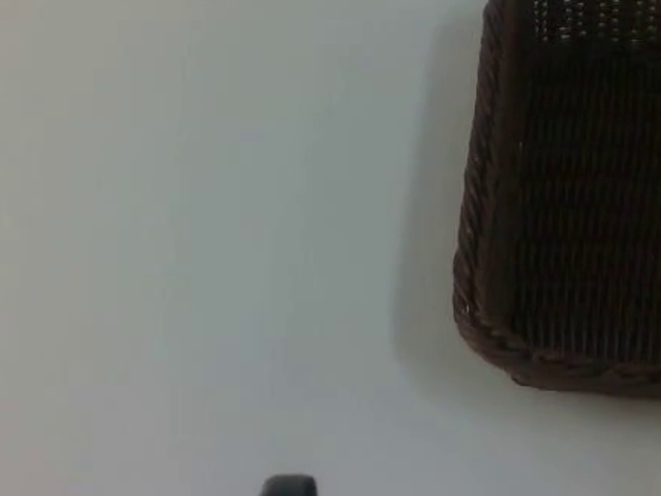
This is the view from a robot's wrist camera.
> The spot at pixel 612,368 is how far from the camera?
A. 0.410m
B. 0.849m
A
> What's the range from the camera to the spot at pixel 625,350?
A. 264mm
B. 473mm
B
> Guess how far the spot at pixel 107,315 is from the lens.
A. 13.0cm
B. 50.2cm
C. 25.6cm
B
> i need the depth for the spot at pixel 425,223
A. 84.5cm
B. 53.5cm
B
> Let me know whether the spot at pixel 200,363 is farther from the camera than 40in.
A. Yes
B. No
B
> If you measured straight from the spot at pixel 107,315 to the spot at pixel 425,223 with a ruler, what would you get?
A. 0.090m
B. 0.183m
B
